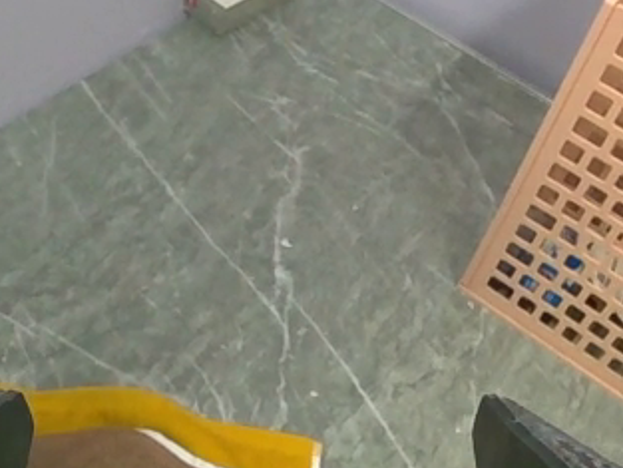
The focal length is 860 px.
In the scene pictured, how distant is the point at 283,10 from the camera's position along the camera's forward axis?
2.983 feet

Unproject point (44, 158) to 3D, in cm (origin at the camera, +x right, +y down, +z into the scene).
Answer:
(-22.3, -6.2, 71.8)

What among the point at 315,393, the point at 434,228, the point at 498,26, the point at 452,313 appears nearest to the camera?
the point at 315,393

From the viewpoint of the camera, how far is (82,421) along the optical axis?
22.09 inches

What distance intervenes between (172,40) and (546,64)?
0.392 metres

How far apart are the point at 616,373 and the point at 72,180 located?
0.457 metres

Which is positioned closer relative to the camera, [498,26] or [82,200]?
[82,200]

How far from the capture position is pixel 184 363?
612 millimetres

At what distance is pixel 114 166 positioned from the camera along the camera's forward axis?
0.726 m

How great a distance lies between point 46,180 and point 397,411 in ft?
1.107

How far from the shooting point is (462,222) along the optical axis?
758 mm

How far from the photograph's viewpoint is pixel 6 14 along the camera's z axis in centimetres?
68.3

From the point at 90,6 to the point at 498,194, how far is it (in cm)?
39.7

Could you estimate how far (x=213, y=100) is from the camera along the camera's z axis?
0.800m

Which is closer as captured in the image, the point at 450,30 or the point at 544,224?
the point at 544,224

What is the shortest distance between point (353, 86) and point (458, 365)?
31.8 cm

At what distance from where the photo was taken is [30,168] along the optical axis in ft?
2.318

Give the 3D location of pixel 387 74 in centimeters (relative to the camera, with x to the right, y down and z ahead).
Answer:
(7.4, -15.6, 87.2)

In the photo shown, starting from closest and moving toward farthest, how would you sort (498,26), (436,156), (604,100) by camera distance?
(604,100), (436,156), (498,26)

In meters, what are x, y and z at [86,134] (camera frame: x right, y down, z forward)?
(-0.194, -0.085, 0.743)

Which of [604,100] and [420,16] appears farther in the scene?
[420,16]

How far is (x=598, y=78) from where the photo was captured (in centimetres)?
55.0

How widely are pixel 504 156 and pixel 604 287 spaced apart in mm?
228
